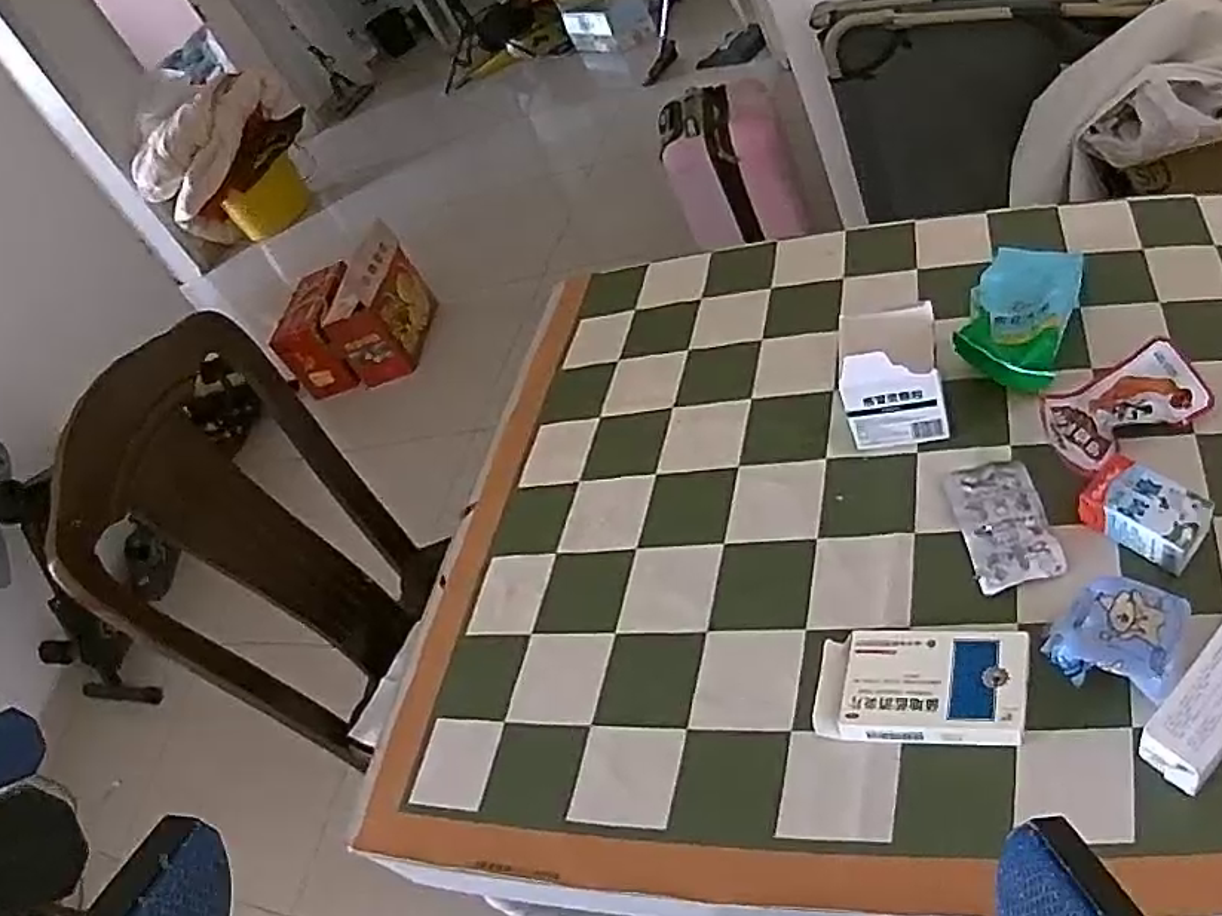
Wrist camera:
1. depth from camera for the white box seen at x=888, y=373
approximately 67.8 centimetres
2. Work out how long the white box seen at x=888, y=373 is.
approximately 11.3 centimetres
